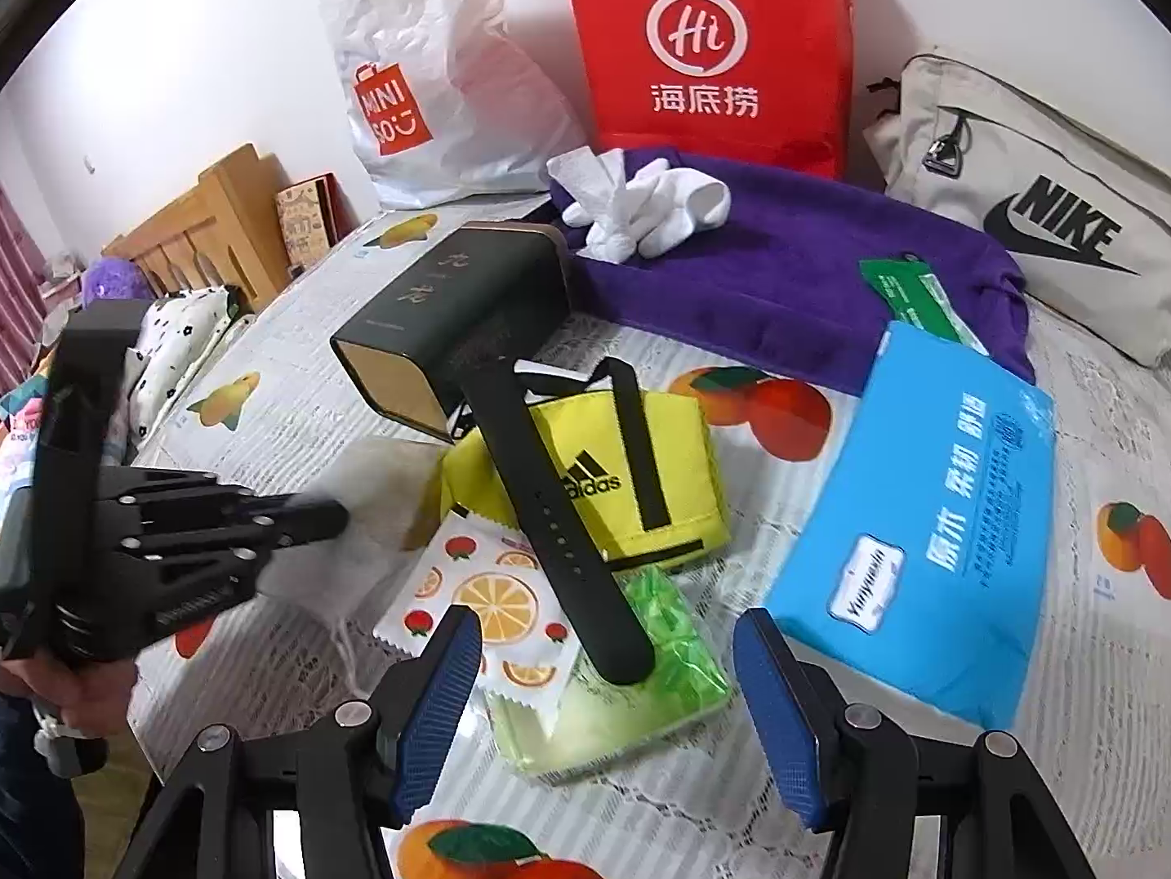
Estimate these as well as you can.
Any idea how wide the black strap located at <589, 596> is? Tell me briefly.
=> Approximately 0.019 m.
